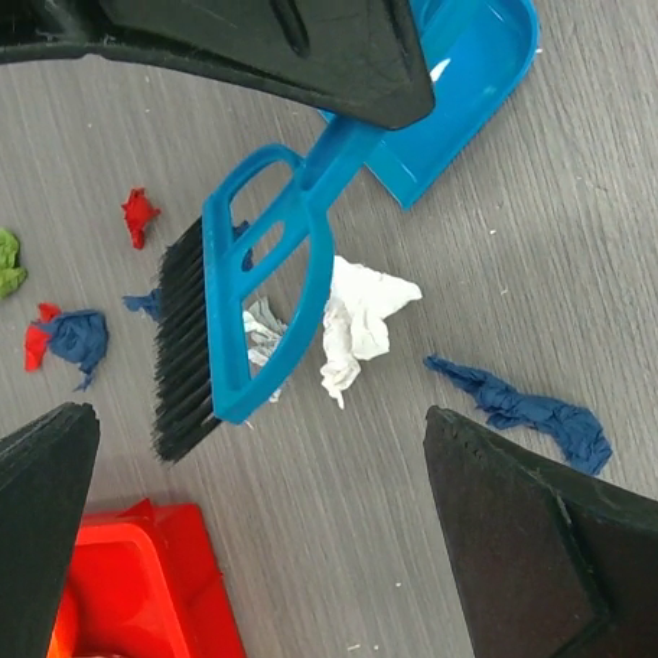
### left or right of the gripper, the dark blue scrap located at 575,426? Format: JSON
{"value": "right"}

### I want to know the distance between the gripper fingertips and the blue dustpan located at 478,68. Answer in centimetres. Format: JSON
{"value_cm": 26.0}

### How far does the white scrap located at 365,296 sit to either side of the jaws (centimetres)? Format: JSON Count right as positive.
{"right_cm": 6.0}

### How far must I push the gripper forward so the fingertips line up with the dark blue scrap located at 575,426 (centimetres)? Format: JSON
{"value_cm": 8.1}

